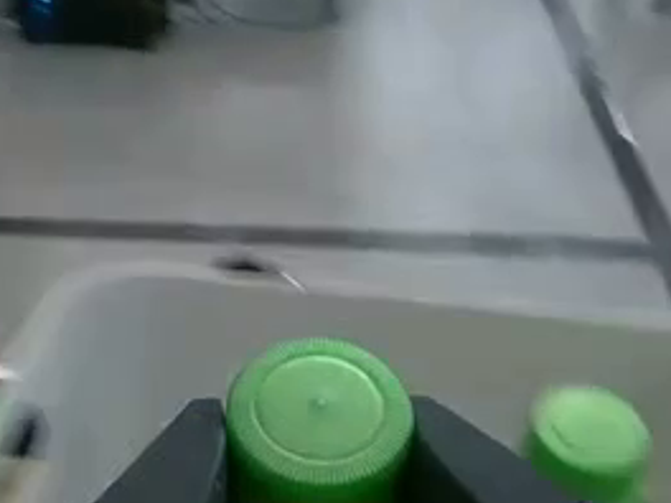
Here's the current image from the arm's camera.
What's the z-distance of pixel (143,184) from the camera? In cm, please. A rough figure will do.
203
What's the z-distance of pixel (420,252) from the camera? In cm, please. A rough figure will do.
186
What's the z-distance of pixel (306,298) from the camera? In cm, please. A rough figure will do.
23
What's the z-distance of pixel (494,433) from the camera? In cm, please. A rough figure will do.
24
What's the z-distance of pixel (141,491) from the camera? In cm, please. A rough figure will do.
7
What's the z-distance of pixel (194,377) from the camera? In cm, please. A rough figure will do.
25
